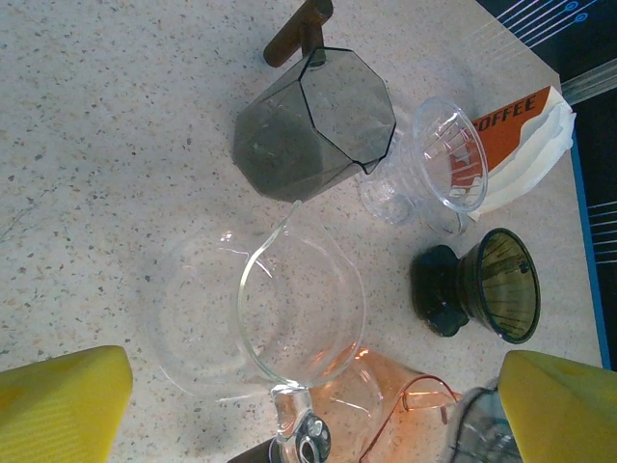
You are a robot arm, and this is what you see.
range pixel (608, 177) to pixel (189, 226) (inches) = 31.9
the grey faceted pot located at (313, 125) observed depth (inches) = 9.0
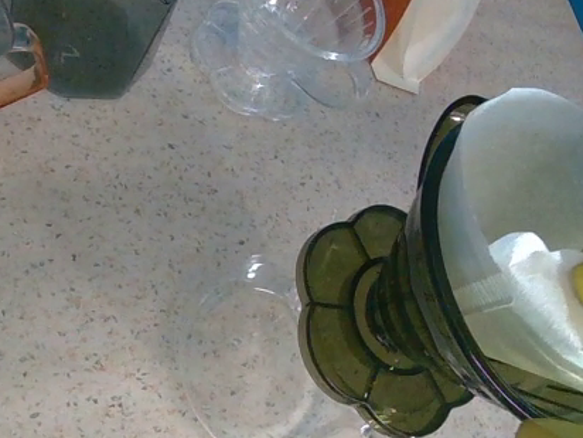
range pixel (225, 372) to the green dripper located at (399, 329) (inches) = 5.5
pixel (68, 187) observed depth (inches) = 11.7
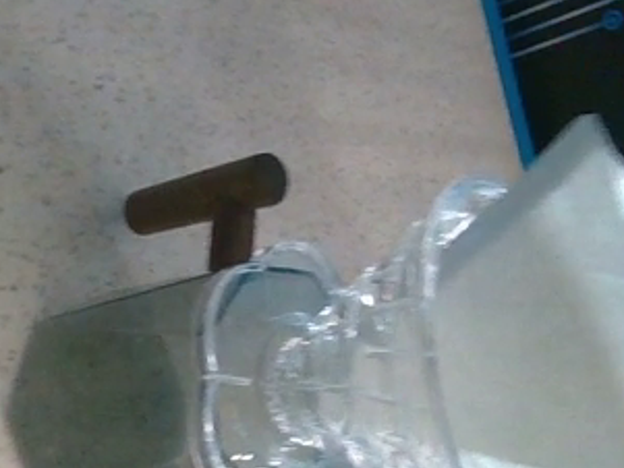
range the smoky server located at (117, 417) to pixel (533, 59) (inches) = 26.1
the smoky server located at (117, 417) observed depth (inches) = 10.0
